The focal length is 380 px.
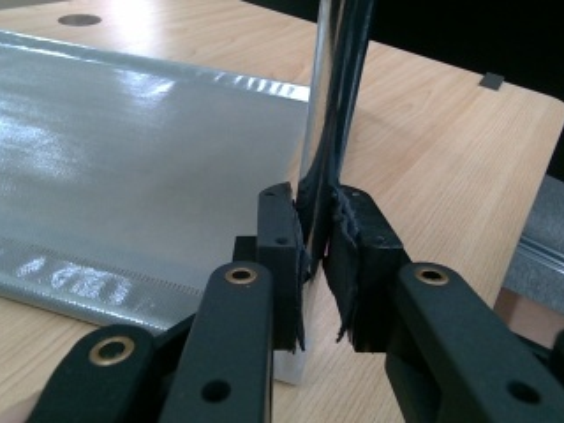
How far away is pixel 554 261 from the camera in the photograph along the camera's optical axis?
4.014 feet

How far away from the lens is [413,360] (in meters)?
0.07

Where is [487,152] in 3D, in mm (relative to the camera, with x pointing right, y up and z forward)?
(166, 48, 312)

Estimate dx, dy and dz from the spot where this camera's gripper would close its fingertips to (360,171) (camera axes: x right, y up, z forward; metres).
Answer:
(0.048, 0.030, 0.159)

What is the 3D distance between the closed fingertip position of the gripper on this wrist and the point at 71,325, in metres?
0.12

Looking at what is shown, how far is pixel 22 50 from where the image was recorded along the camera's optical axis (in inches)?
14.61

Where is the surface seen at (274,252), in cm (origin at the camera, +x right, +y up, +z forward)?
(-0.2, -0.8, 7.8)

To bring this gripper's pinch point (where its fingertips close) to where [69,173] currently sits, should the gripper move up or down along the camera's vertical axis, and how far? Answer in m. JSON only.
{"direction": "up", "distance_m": 0.026}

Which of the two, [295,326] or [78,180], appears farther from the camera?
[78,180]

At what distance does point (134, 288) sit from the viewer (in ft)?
0.58

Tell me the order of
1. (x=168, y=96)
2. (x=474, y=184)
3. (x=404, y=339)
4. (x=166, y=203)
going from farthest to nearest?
(x=168, y=96) → (x=474, y=184) → (x=166, y=203) → (x=404, y=339)

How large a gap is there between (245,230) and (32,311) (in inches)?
4.24

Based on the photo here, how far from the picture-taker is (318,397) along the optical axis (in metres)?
0.15

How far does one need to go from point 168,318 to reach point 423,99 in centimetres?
32.4

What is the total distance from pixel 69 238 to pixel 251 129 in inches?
6.15

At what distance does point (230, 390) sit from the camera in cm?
5.0

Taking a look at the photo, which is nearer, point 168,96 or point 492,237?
point 492,237

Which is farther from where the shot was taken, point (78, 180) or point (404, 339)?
point (78, 180)

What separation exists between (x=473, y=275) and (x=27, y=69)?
0.39m

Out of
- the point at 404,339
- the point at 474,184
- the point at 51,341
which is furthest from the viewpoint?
the point at 474,184

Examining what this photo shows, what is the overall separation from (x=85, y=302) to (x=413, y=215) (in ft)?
0.62

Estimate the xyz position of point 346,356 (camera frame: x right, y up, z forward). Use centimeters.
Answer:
(2.7, -6.2, 16.3)

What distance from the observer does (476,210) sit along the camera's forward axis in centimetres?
25.1

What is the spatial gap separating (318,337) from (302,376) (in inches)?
0.78

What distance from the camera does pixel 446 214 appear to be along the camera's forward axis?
24.5 centimetres

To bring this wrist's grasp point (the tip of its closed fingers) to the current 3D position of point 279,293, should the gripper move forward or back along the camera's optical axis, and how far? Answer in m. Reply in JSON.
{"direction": "back", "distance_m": 0.032}

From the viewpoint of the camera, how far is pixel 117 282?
0.18 meters
